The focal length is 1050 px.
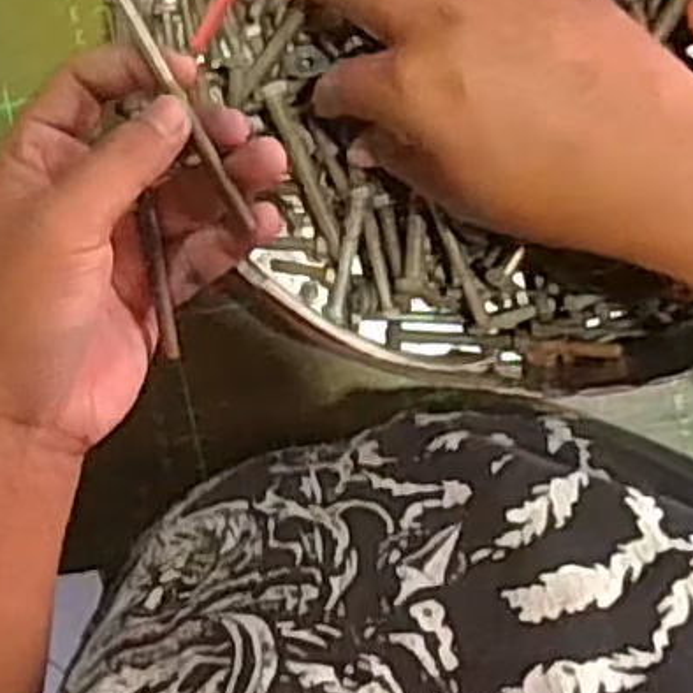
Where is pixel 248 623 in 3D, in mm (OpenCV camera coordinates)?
(-27, 72, 286)

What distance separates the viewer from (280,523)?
325 mm

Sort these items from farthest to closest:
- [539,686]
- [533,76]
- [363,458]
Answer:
[363,458]
[533,76]
[539,686]

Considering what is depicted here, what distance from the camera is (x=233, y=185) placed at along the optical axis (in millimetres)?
309

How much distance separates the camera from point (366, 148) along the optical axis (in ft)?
1.258

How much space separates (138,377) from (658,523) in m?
0.150

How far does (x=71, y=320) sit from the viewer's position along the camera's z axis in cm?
28.2

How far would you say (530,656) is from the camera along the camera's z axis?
255 millimetres

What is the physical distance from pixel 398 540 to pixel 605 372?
0.477ft

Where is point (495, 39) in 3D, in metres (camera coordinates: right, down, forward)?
(0.044, -0.092, 0.315)

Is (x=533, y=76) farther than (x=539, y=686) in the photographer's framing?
Yes

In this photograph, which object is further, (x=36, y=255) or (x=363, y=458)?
(x=363, y=458)

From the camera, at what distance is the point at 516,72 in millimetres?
312

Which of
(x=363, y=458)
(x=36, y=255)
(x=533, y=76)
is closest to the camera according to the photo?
(x=36, y=255)

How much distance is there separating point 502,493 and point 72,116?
0.168 metres

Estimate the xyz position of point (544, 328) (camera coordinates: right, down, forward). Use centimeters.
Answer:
(7.3, -0.8, 41.2)

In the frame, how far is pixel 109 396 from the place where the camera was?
1.014 feet

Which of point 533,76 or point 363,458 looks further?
point 363,458

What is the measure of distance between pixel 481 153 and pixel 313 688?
0.155m

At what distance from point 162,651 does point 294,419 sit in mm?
163

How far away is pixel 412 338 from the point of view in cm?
42.8

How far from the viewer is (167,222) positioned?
1.081 ft

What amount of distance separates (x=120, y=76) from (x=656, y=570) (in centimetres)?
19.9
